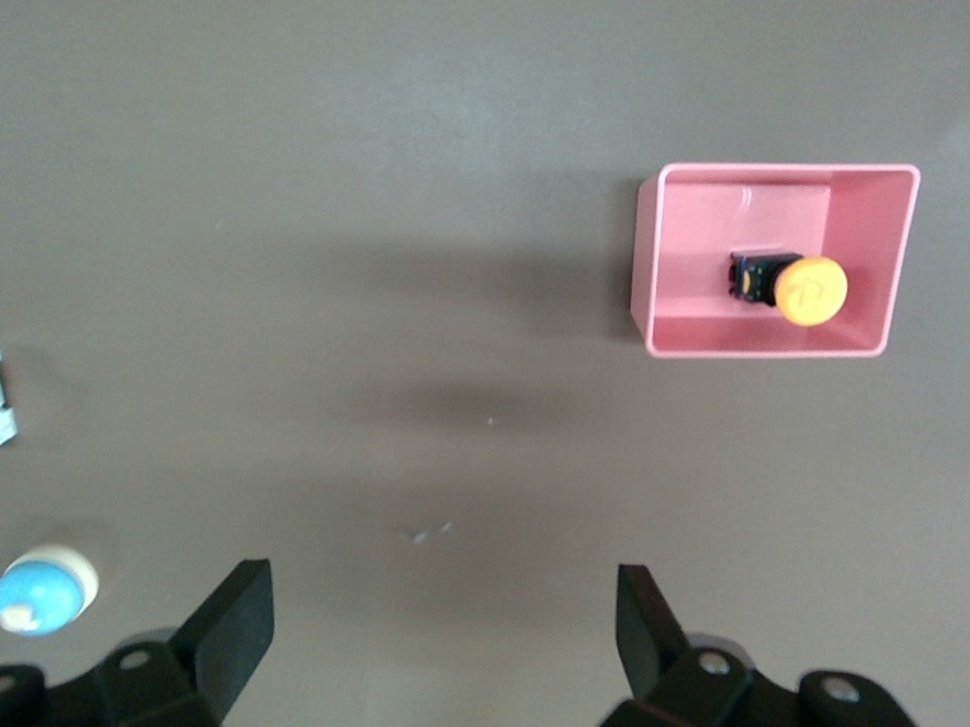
[request] Say the move that gets the fingers lined up with the yellow button at 813,283.
[reply] 192 mm to the right and 86 mm up.
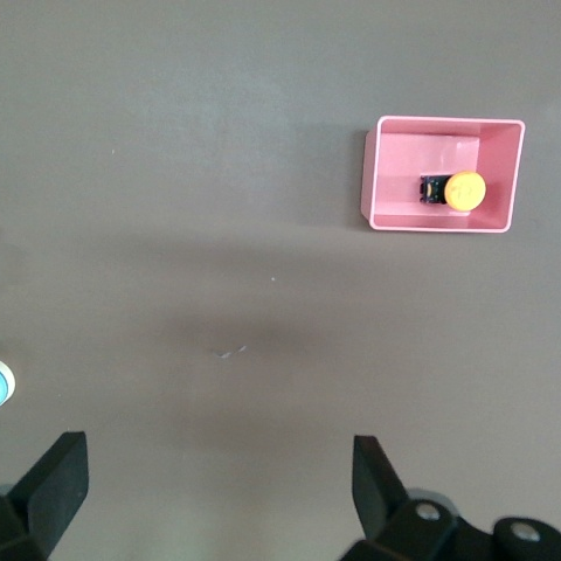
[request] Say the move that gets the fingers lined up with the yellow button at 463,192.
[reply] 214 mm to the right and 114 mm up.
